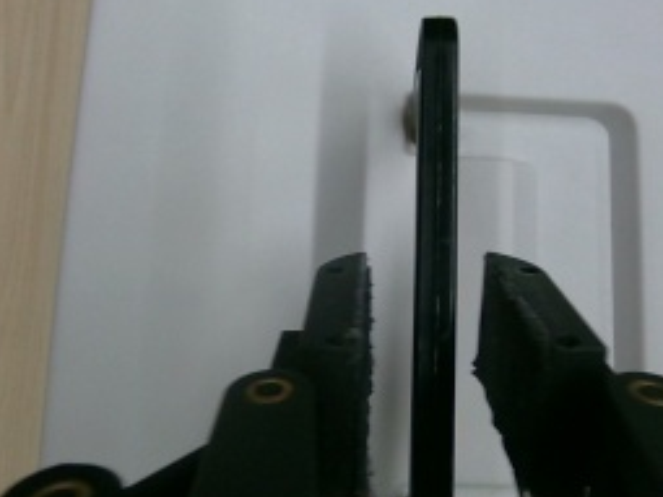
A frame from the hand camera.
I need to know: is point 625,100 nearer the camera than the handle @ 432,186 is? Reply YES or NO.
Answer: NO.
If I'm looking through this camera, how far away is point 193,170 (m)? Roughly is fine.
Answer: 0.30 m.
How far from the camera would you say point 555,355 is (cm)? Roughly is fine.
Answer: 8 cm.
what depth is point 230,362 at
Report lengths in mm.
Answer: 277 mm.
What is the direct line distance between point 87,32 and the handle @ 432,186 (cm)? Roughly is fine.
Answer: 27 cm.
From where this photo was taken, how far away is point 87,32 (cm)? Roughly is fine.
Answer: 31 cm.
